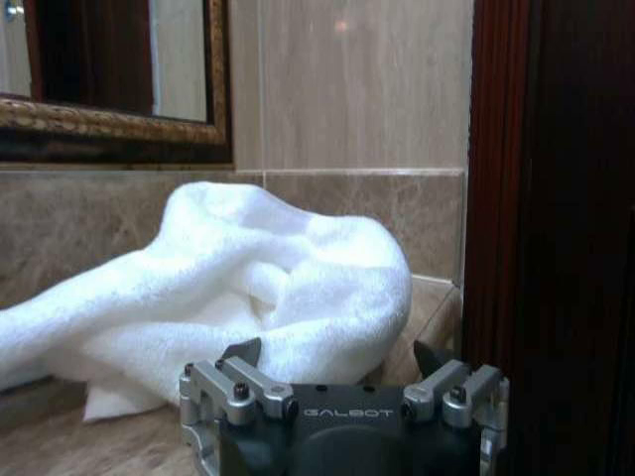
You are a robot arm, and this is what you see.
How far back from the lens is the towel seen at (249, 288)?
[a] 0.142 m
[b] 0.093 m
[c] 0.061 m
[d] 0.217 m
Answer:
[d] 0.217 m
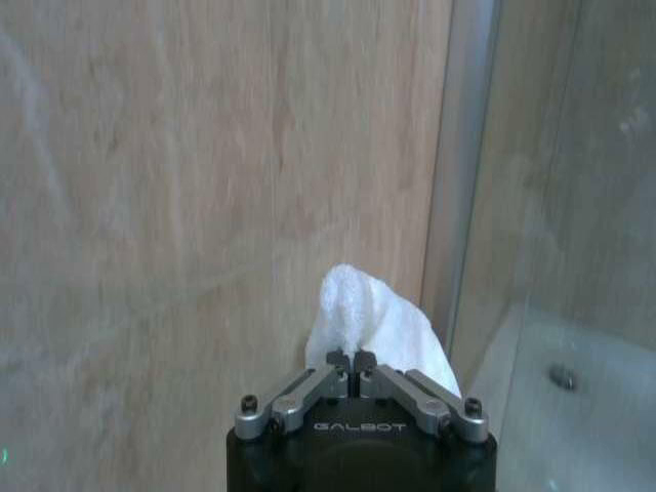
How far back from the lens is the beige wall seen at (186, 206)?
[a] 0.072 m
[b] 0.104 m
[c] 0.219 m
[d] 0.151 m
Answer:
[d] 0.151 m
